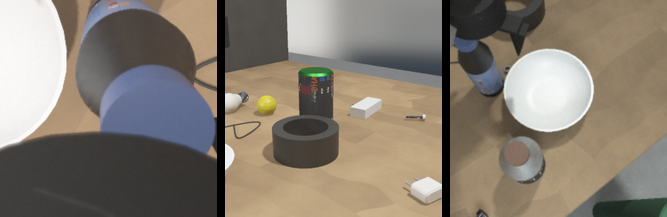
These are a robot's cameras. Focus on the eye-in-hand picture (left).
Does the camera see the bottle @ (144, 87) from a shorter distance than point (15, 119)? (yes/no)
Yes
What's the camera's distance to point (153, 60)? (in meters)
0.090 m
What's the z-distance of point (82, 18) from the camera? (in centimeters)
21.2 cm
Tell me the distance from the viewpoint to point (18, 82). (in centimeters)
22.4 cm
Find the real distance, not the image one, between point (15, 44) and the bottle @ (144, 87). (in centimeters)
16.9 cm
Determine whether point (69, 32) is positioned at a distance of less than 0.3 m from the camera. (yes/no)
Yes
